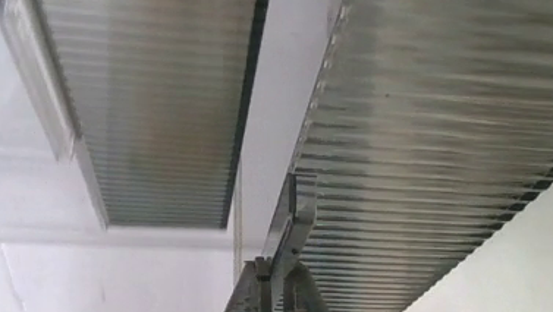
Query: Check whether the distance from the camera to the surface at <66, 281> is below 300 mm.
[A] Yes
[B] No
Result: [B] No
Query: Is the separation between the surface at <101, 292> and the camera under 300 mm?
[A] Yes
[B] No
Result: [B] No
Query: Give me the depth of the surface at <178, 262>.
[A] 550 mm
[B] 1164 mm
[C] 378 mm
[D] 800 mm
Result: [A] 550 mm
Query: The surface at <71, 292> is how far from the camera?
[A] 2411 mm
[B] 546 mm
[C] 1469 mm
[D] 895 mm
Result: [B] 546 mm
